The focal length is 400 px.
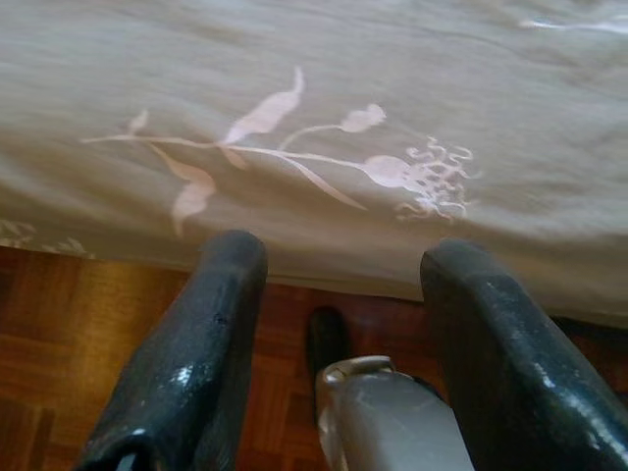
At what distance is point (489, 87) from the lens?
255 mm

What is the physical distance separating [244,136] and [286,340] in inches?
19.90

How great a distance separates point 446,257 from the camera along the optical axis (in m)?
0.091

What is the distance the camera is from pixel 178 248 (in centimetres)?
29.2

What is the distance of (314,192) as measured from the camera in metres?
0.255

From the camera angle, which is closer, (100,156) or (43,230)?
(100,156)

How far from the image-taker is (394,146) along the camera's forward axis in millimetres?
253

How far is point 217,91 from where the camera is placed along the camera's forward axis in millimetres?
259

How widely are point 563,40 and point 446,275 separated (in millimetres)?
257

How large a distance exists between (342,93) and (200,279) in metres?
0.212

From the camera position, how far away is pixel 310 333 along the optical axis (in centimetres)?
67.0

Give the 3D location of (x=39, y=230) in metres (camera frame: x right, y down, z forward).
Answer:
(-0.216, -0.005, 0.305)

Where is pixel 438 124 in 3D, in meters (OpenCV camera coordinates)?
(0.077, -0.072, 0.253)

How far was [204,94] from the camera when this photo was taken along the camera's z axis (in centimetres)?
25.9

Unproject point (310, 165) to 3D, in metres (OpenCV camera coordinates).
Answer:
(-0.005, -0.045, 0.253)

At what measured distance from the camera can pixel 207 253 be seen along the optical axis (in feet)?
0.290

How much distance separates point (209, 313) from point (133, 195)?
0.765 feet

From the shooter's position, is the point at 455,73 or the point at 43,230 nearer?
the point at 455,73

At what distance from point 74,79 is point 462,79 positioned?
0.256 metres

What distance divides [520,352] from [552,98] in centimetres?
25.0
